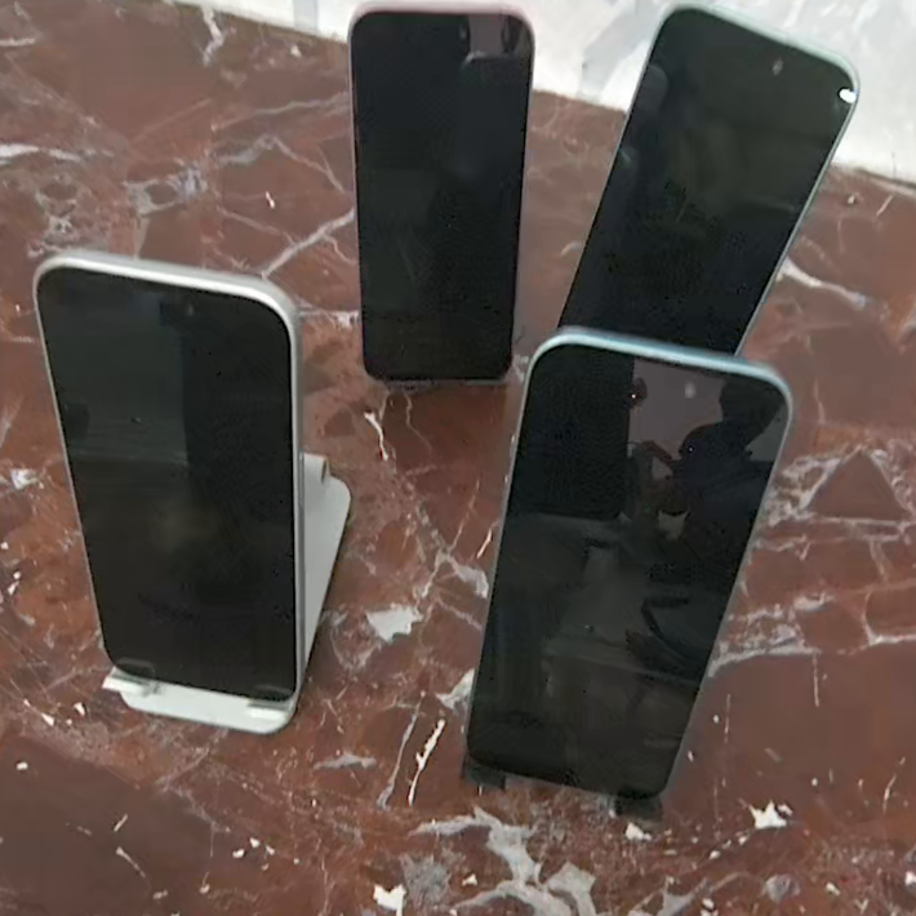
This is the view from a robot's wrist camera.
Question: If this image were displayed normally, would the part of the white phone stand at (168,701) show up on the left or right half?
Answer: Left

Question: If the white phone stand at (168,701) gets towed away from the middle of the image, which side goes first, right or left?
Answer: Left

